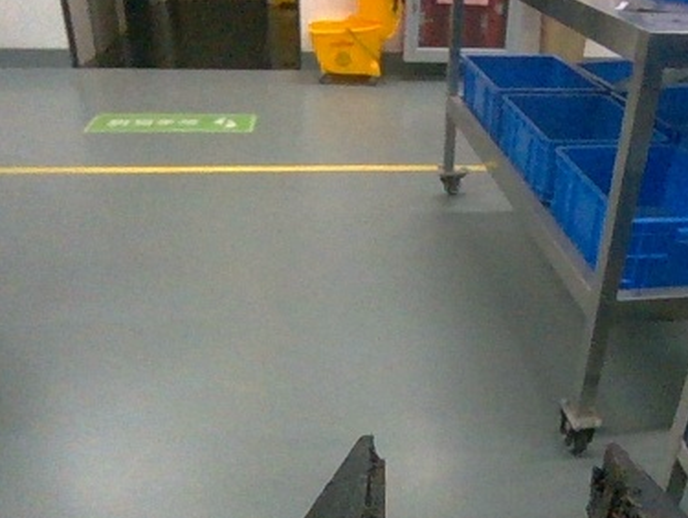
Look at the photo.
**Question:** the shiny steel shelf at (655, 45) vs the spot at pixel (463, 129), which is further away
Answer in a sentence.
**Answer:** Of the shiny steel shelf at (655, 45) and the spot at pixel (463, 129), the one with the larger depth is the spot at pixel (463, 129).

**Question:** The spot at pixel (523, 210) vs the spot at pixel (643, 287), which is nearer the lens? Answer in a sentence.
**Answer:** The spot at pixel (523, 210) and the spot at pixel (643, 287) differ in depth, and the closer of them is the spot at pixel (643, 287).

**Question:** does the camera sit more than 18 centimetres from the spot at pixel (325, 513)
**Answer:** no

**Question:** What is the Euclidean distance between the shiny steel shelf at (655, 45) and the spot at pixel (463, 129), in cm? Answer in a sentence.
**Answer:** The distance separating the shiny steel shelf at (655, 45) and the spot at pixel (463, 129) is roughly 133 centimetres.

